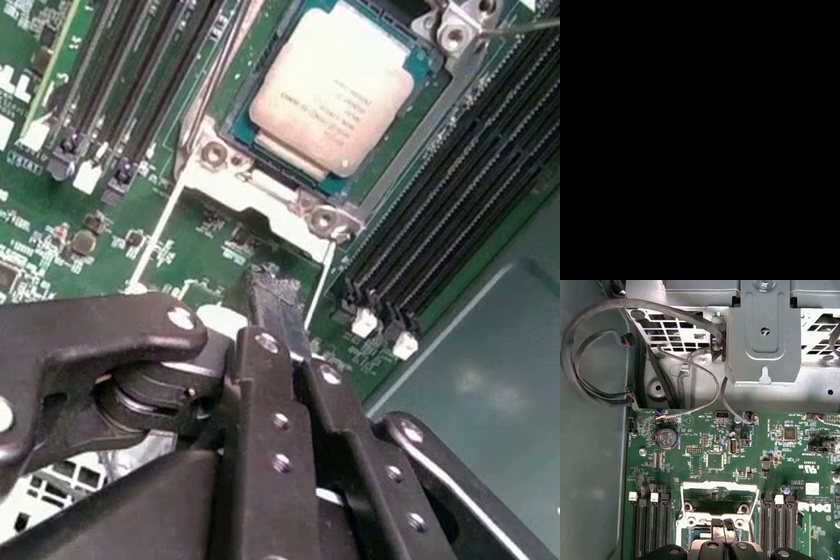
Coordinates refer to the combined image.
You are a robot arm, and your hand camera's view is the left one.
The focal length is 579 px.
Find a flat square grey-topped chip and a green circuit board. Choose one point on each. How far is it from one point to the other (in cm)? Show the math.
Flat square grey-topped chip: pixel (342, 95), depth: about 18.5 cm
Green circuit board: pixel (30, 185), depth: about 21.1 cm
Gap in the image plane: about 11.1 cm
Depth gap = 21.1 - 18.5 = 2.6 cm
Distance = sqrt(gap in the image plane^2 + depth gap^2) = sqrt(11.1^2 + 2.6^2) = 11.4 cm
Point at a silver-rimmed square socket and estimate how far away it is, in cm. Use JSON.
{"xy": [224, 157], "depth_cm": 19.8}
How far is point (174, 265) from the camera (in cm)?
22.7
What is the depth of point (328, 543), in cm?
8.4
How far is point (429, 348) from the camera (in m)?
0.24
